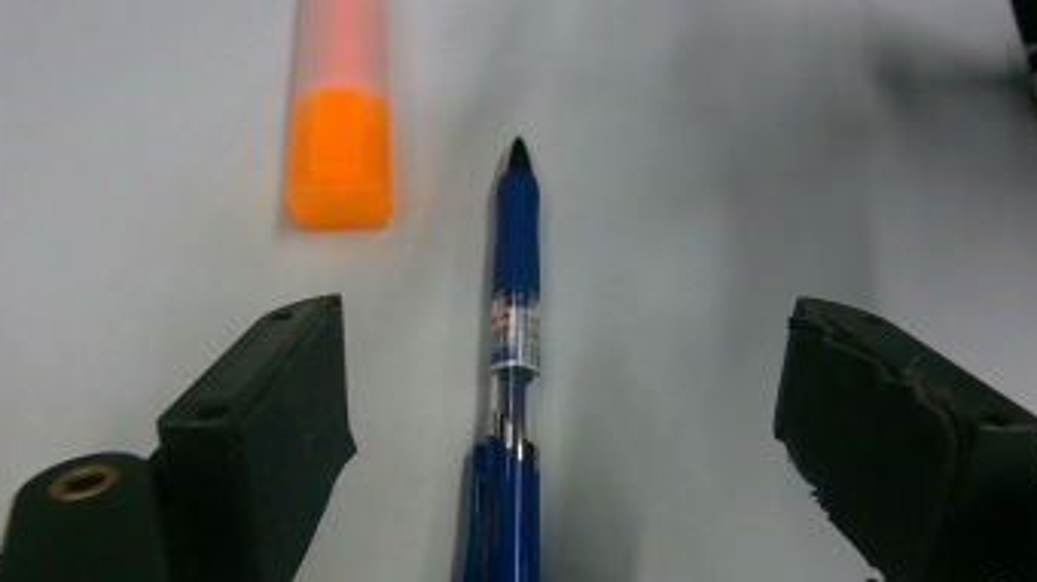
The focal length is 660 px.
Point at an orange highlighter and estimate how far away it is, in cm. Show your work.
Pixel: (340, 147)
Edge pixels: (297, 89), (385, 89)
Span in pixels = 385 - 297 = 88 px
Real span ≈ 2.4 cm
Depth = focal length · real span / span in pixels = 660 · 2.4 / 88 = 18.0 cm
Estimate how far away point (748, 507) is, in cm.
14.5
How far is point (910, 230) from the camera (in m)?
0.191
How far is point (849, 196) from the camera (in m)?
0.195
